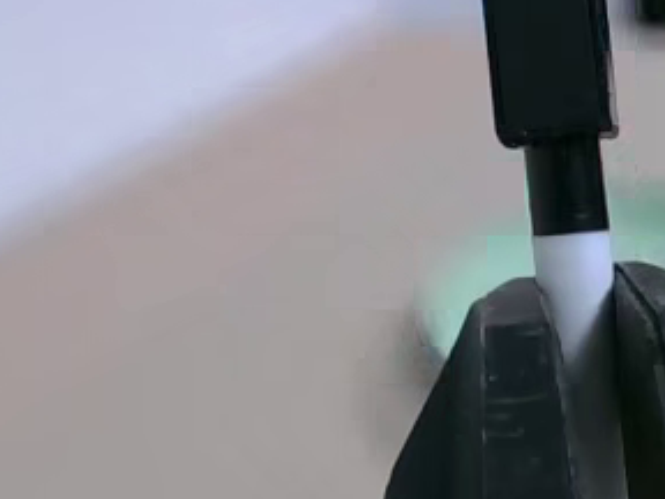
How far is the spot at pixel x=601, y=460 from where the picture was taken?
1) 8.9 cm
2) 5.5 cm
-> 1
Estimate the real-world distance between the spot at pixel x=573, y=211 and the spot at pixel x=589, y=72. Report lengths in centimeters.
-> 1.5 cm
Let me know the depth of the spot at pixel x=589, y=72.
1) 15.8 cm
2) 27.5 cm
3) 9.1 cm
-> 3
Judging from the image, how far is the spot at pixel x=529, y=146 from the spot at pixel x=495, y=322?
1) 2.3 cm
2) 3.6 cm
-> 1
